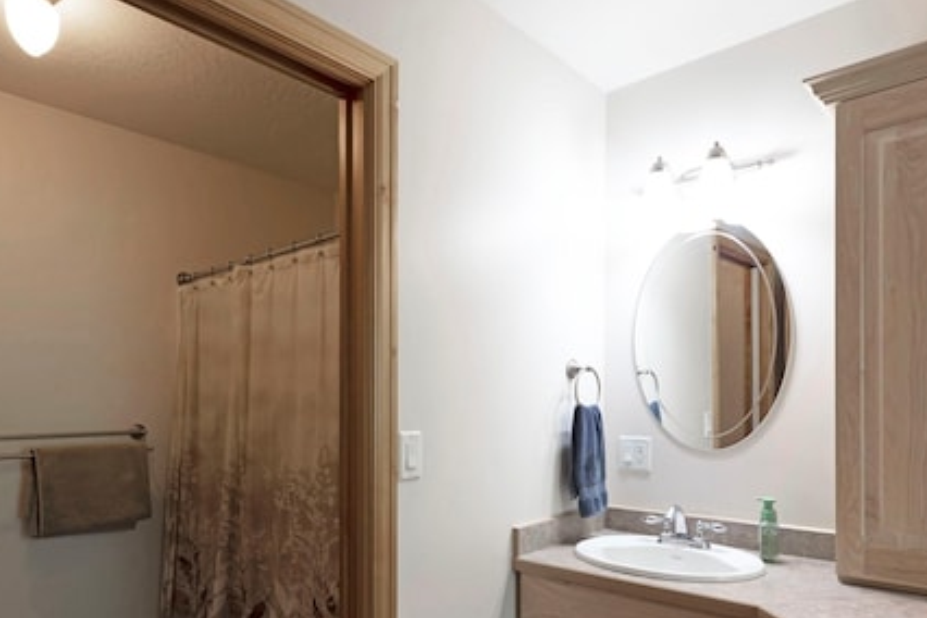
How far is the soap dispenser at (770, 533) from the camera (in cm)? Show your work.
Edges: (768, 497), (770, 562)
Real span ≈ 20.2 cm
Apparent span = √((770 - 768)² + (562 - 497)²) = 65 px
Focal length ≈ 610 px
Distance = focal length · real span / apparent span = 610 · 20.2 / 65 = 189.6 cm
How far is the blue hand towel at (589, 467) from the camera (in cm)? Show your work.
Edges: (586, 403), (590, 517)
Real span ≈ 39.2 cm
Apparent span = √((590 - 586)² + (517 - 403)²) = 114 px
Distance = focal length · real span / apparent span = 610 · 39.2 / 114 = 209.8 cm
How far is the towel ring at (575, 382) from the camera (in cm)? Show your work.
Edges: (576, 359), (576, 404)
Real span ≈ 16.6 cm
Apparent span = 404 - 359 = 45 px
Distance = focal length · real span / apparent span = 610 · 16.6 / 45 = 225.0 cm
